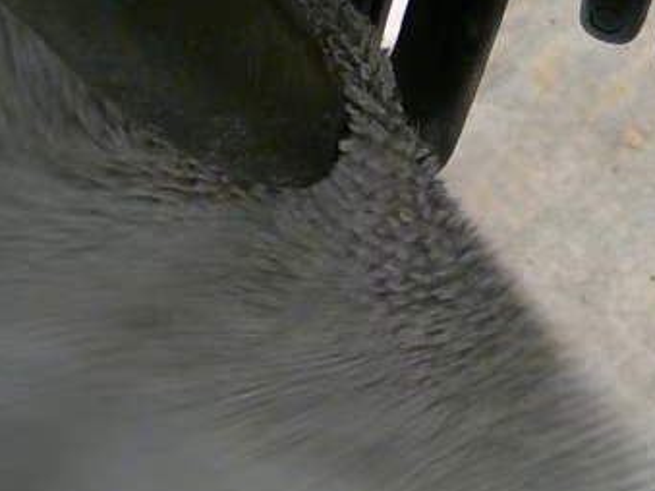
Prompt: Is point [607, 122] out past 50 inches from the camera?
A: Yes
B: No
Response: B

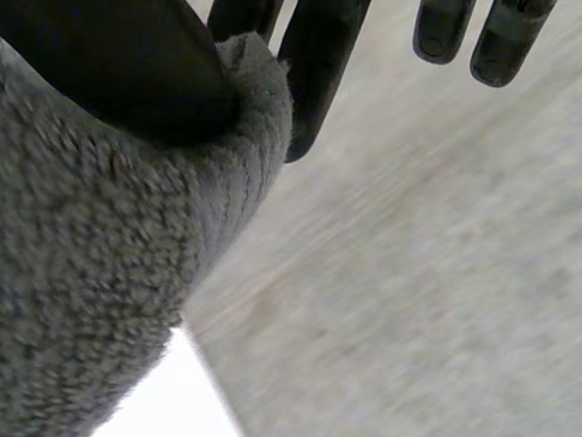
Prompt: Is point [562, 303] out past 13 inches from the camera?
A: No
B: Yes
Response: B

